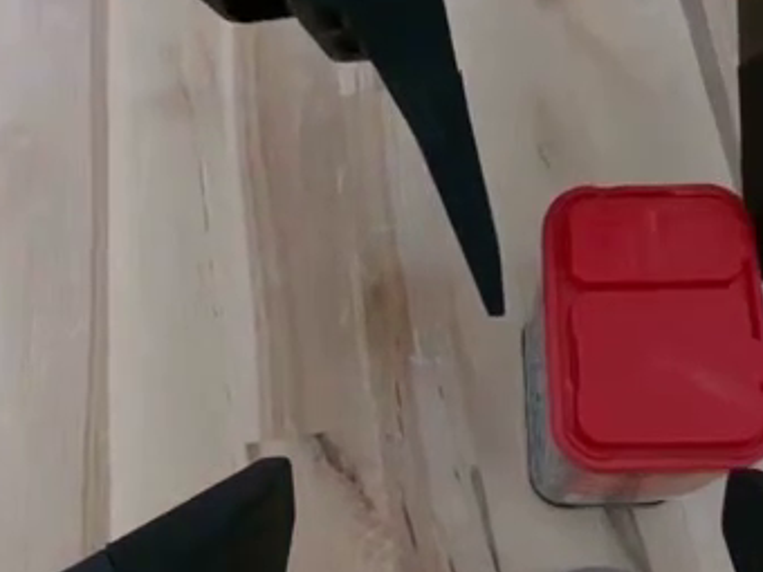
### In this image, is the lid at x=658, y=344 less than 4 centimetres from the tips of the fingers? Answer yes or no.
no

